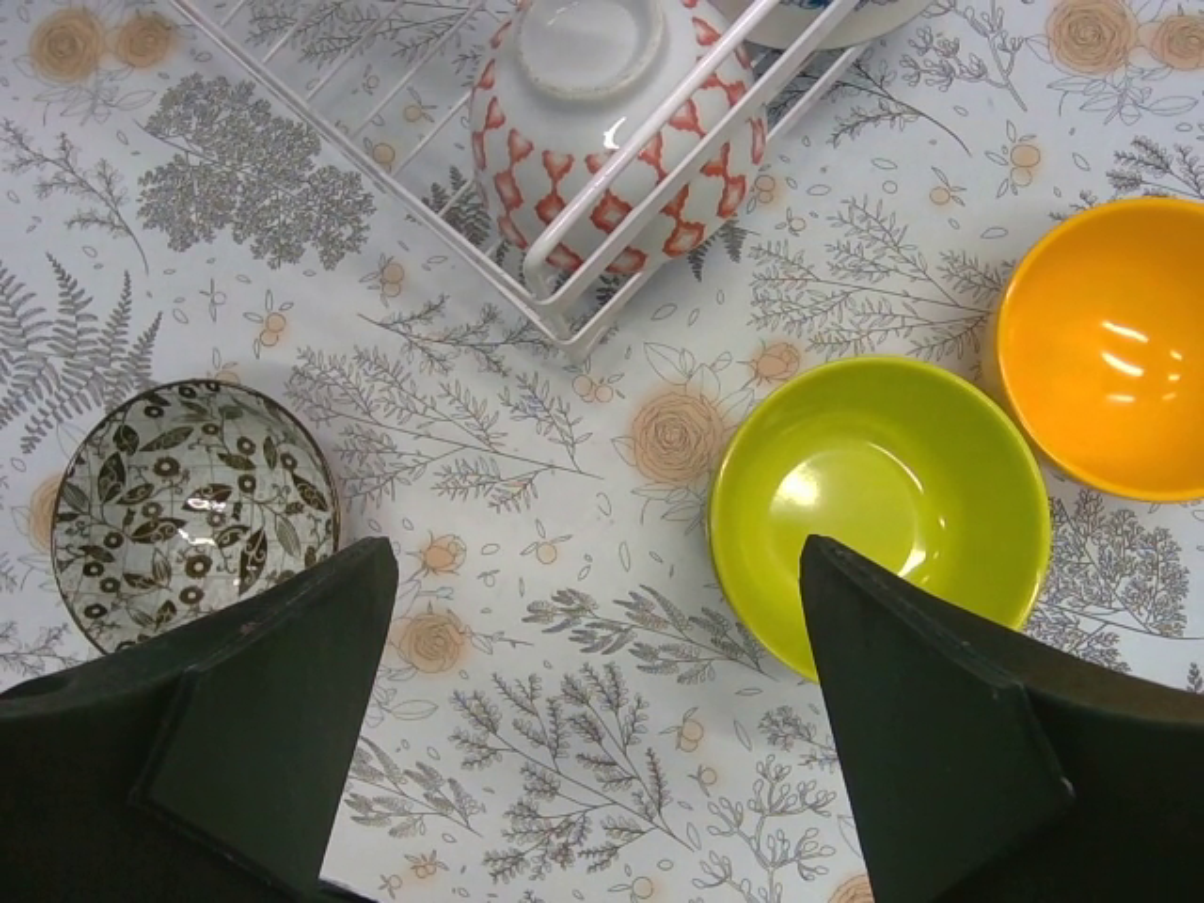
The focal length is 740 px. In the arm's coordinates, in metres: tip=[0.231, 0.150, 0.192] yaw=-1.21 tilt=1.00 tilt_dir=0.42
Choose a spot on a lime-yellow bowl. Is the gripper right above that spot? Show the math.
Lime-yellow bowl: pixel (885, 456)
Spot straight below the gripper: (636, 553)
Gap right in the picture ≈ 0.099 m
Gap up in the picture ≈ 0.039 m
Picture right, in the arm's axes = (cos(yaw), sin(yaw)) = (cos(-1.21), sin(-1.21)) = (0.353, -0.936)
Picture up, in the arm's axes = (-sin(yaw), cos(yaw)) = (0.936, 0.353)
Move = gap right × picture right + gap up × picture up = 0.099 × (0.353, -0.936) + 0.039 × (0.936, 0.353) = (0.071, -0.079) m
Goal = tip + move = (0.231, 0.150) + (0.071, -0.079) = (0.302, 0.071) m
Distance to move = √(0.071² + (-0.079)²) = 0.106 m
Lined up (within 0.02 m)? 0.106 ≥ 0.02, so no
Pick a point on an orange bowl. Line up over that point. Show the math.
Orange bowl: pixel (1101, 311)
Spot straight below the gripper: (636, 553)
Gap right in the picture ≈ 0.191 m
Gap up in the picture ≈ 0.098 m
Picture right, in the arm's axes = (cos(yaw), sin(yaw)) = (cos(-1.21), sin(-1.21)) = (0.353, -0.936)
Picture up, in the arm's axes = (-sin(yaw), cos(yaw)) = (0.936, 0.353)
Move = gap right × picture right + gap up × picture up = 0.191 × (0.353, -0.936) + 0.098 × (0.936, 0.353) = (0.159, -0.144) m
Goal = tip + move = (0.231, 0.150) + (0.159, -0.144) = (0.390, 0.006) m
Distance to move = √(0.159² + (-0.144)²) = 0.215 m
Already lined up (within 0.02 m)? 0.215 ≥ 0.02, so no
